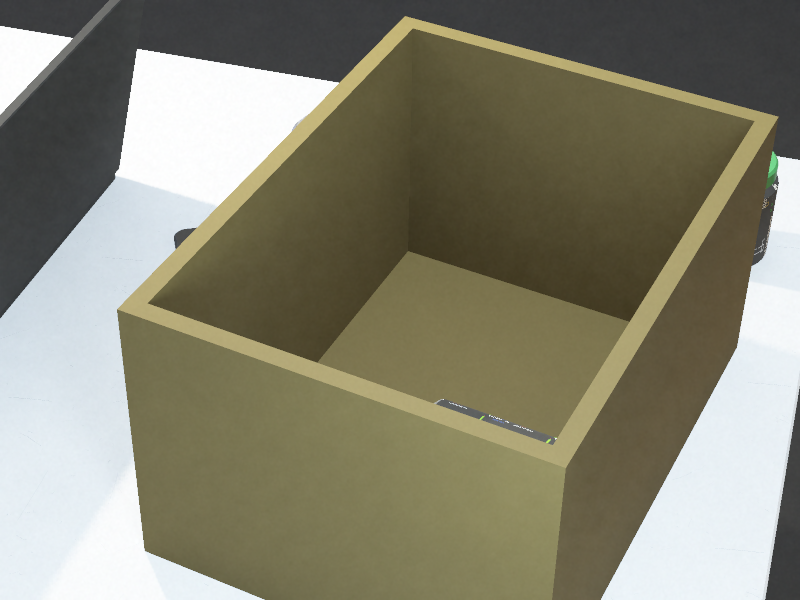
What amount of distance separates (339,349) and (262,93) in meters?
0.382

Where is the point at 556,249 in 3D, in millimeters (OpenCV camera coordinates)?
(126, -41, 1416)

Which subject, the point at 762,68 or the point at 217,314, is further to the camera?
the point at 762,68

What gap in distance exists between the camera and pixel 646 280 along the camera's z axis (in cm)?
139.2

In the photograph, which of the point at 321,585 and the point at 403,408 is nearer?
the point at 403,408

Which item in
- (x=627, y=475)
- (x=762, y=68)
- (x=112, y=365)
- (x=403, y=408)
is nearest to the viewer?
(x=403, y=408)

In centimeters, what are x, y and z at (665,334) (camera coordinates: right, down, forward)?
(17.0, 2.2, 113.2)

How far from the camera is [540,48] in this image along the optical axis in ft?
9.804

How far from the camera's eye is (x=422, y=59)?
1367 millimetres

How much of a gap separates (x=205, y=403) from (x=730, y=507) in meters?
0.406

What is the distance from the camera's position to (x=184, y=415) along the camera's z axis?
1.121 metres

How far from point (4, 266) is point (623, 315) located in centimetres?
49.3

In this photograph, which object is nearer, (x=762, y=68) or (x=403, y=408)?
(x=403, y=408)

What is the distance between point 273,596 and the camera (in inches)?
46.90

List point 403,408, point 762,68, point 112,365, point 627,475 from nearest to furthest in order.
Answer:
point 403,408 → point 627,475 → point 112,365 → point 762,68

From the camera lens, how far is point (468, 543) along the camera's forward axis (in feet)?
3.498

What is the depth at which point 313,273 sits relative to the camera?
4.334 feet

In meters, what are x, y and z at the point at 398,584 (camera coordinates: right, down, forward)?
(-0.001, 0.181, 1.121)

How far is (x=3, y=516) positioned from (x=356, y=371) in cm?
29.3

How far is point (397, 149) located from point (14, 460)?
383mm

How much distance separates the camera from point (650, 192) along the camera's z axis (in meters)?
1.341

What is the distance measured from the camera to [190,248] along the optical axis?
1.139 metres

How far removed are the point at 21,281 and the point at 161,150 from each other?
0.229 m
